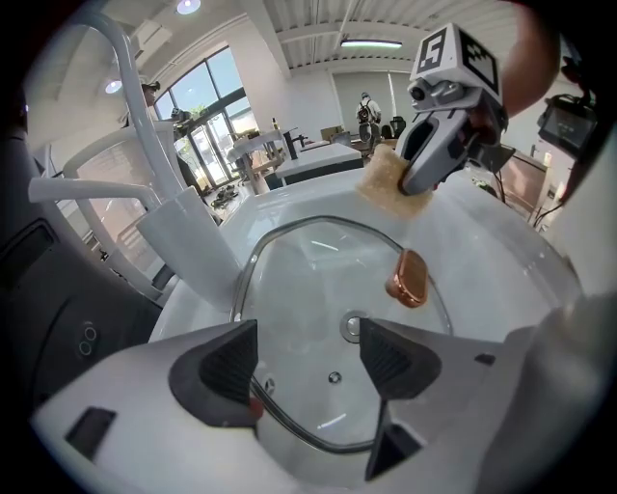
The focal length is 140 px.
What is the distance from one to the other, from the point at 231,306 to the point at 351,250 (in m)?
0.272

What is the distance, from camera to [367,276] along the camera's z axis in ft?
0.953

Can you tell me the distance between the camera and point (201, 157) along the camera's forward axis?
3857 millimetres

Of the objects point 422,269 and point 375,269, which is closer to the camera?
point 422,269

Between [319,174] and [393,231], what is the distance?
19.83 inches

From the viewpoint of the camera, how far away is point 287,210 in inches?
11.29

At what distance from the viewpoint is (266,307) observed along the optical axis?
14.1 centimetres

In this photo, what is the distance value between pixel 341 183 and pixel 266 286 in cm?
25.3

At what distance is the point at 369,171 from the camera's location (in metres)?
0.127

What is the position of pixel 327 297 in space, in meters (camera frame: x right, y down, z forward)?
(0.034, 0.104, 0.278)

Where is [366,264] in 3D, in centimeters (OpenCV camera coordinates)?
(12.5, 4.2, 30.6)

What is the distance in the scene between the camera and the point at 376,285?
274mm

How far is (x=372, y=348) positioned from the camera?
0.066 metres

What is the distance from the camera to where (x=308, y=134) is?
3503 millimetres

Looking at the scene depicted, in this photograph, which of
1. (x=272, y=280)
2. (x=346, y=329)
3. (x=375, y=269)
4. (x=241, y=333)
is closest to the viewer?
(x=241, y=333)

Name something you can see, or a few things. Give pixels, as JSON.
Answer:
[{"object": "faucet", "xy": [145, 135]}]

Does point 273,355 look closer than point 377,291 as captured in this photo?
Yes
